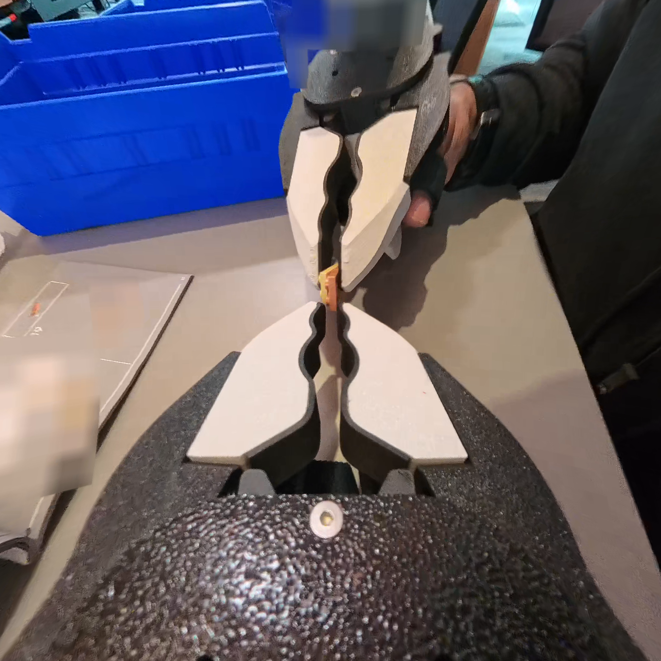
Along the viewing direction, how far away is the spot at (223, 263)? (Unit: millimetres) 246 mm
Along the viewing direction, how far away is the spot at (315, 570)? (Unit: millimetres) 43 mm
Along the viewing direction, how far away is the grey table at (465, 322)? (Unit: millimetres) 208 mm
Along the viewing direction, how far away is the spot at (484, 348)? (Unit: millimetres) 196 mm
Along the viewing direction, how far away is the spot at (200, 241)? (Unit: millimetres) 262 mm
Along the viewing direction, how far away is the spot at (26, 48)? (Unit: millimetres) 291 mm
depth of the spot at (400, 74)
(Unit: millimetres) 137 mm
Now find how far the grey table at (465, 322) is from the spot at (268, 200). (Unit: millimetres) 226 mm
